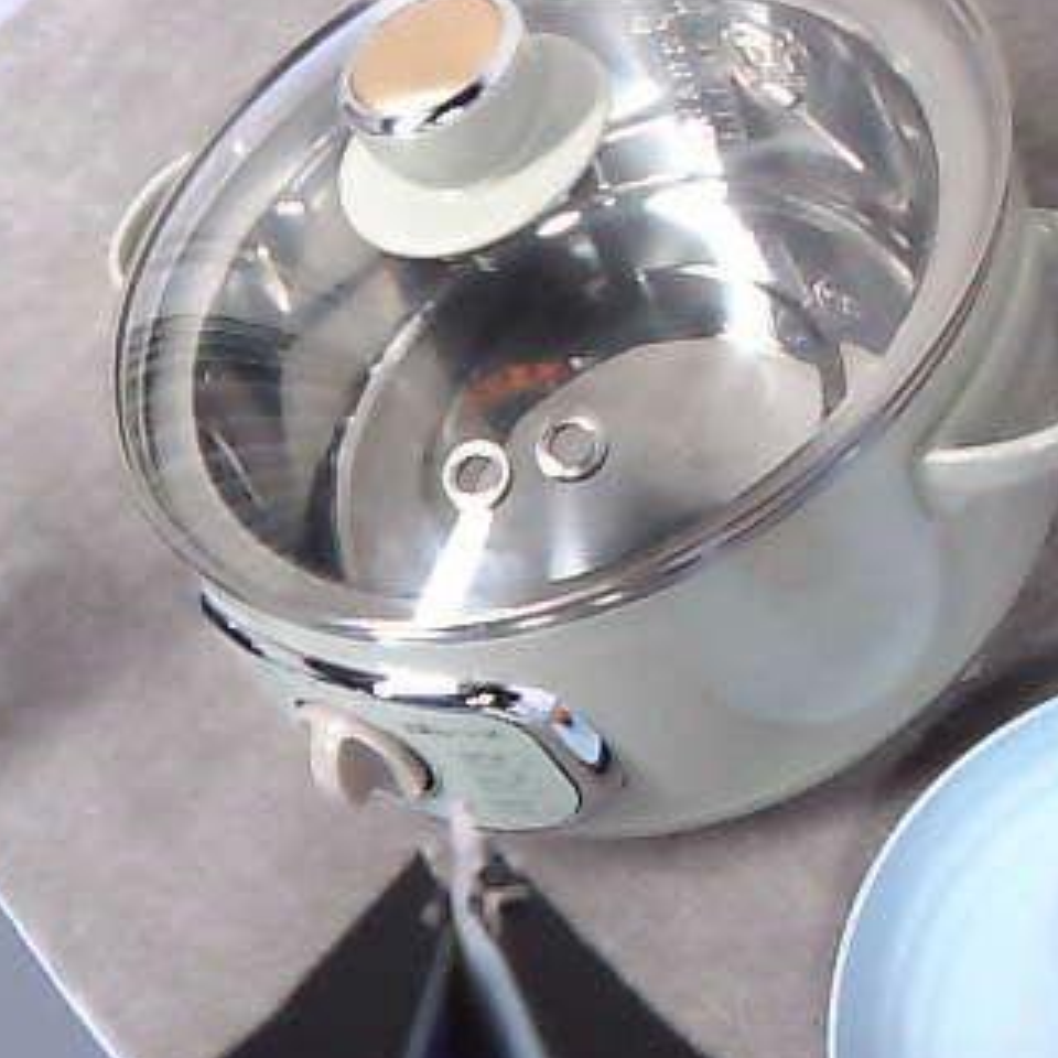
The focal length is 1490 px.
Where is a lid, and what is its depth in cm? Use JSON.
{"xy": [527, 295], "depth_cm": 49.0}
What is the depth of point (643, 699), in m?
0.34
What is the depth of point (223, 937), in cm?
46.7
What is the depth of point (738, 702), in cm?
34.9
